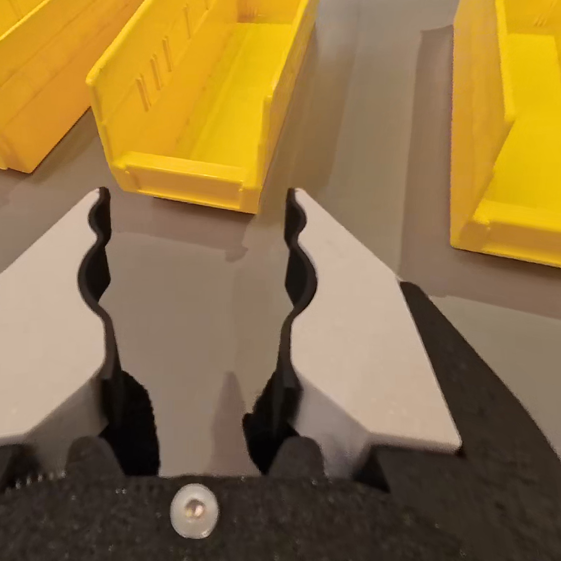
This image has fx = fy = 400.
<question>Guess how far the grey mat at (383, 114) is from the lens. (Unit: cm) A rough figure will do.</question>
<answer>33 cm.</answer>
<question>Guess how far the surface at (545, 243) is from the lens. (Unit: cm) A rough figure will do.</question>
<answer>23 cm.</answer>
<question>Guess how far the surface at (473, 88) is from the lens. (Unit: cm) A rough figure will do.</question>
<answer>26 cm.</answer>
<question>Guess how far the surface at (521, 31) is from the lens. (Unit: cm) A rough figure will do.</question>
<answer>39 cm.</answer>
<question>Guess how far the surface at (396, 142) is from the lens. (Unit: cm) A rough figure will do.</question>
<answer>32 cm.</answer>
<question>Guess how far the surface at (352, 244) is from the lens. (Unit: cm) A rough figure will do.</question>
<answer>11 cm.</answer>
